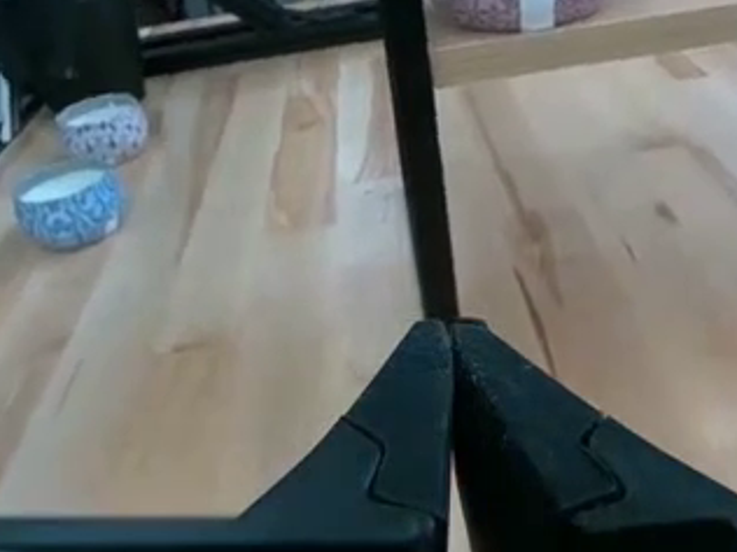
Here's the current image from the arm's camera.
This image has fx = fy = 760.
Can you estimate how wide the small patterned bowl @ x=71, y=194 actually is?
0.060 m
What depth does the camera see the small patterned bowl @ x=71, y=194 at?
0.441 m
